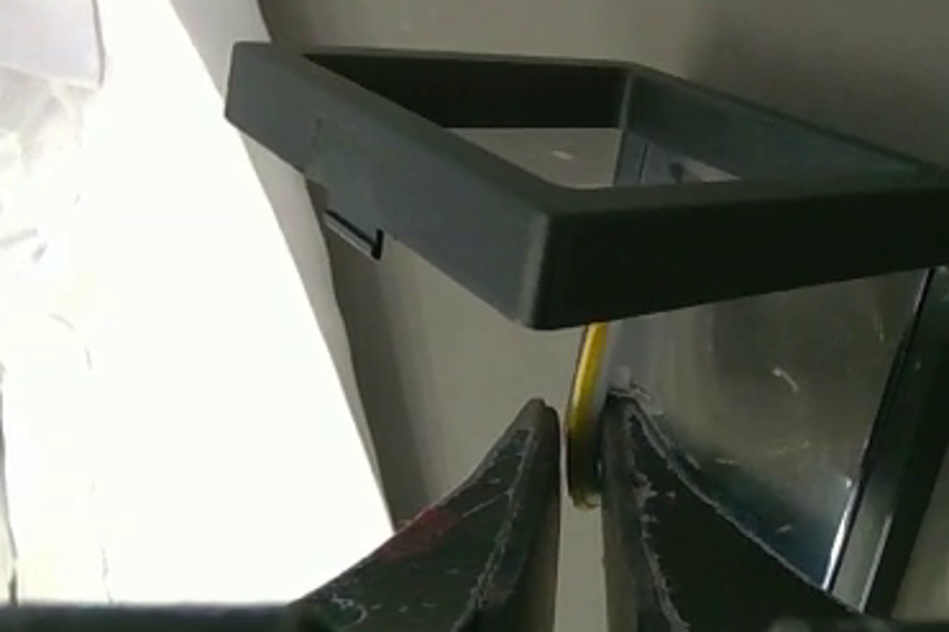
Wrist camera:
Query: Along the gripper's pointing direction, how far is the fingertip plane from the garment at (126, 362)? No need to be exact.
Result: That'd be 17 cm.
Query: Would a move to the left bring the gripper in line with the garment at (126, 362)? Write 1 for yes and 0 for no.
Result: 1
